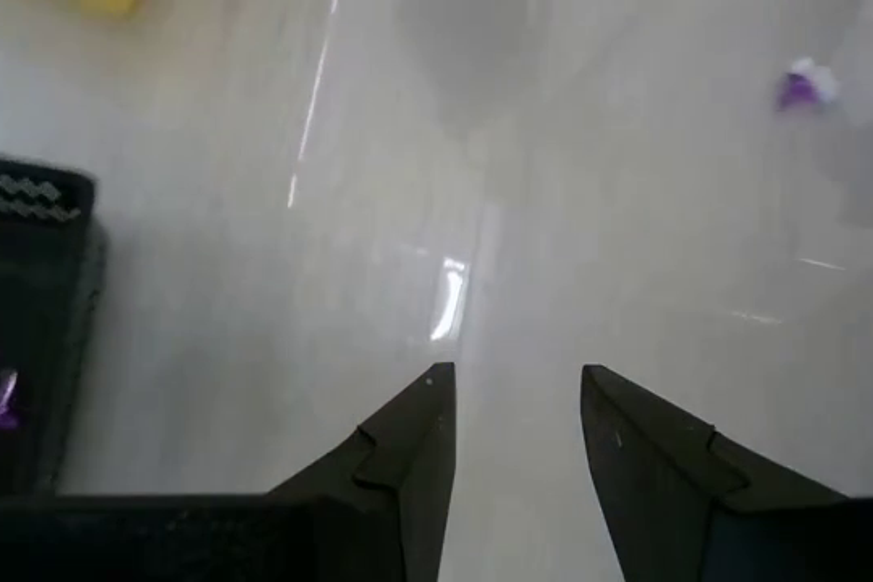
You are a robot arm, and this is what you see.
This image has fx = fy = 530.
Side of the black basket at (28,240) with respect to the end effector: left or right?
left
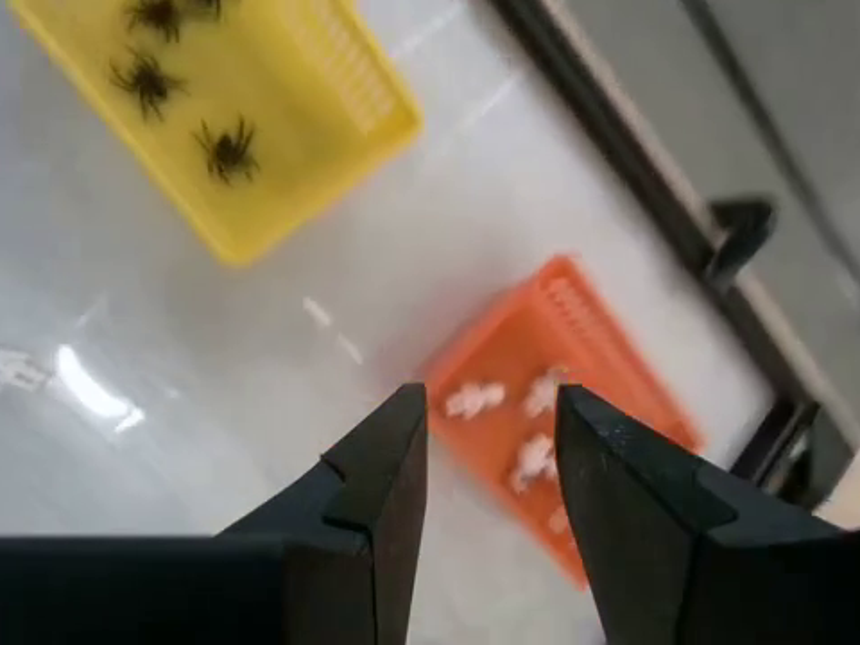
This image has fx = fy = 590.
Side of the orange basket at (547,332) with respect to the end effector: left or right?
right
